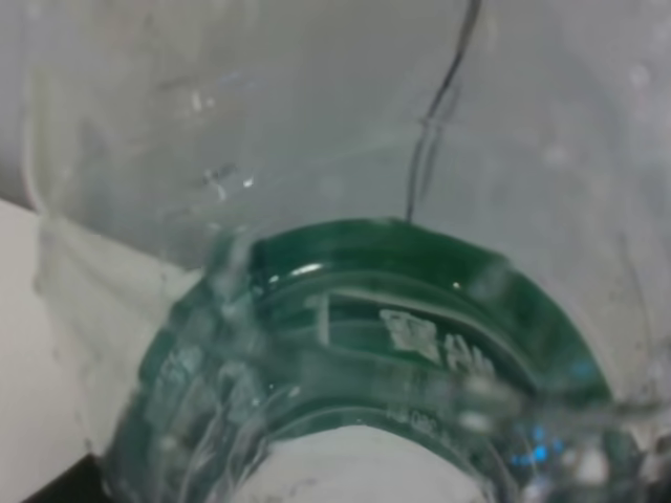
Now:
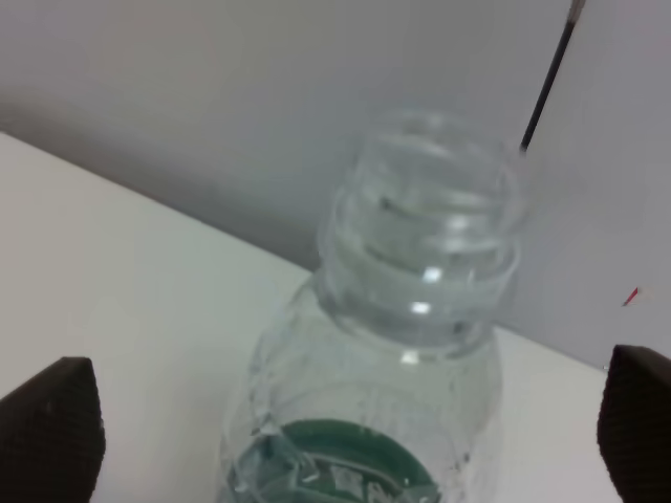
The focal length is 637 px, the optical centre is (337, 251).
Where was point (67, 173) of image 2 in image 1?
out of view
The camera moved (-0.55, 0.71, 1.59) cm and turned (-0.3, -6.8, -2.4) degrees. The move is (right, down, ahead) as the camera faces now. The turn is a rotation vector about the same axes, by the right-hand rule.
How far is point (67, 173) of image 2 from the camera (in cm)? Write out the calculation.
Match in image 1: out of view, so can't triangulate
Depth ≈ 38.9 cm
